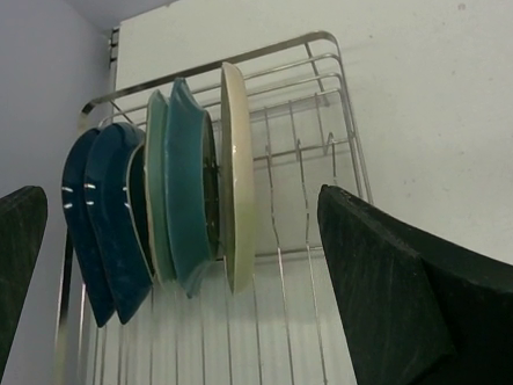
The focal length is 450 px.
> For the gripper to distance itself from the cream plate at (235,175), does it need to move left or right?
Left
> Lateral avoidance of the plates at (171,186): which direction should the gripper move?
Right
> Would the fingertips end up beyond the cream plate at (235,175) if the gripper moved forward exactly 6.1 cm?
No
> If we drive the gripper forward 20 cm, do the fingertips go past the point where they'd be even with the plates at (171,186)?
Yes
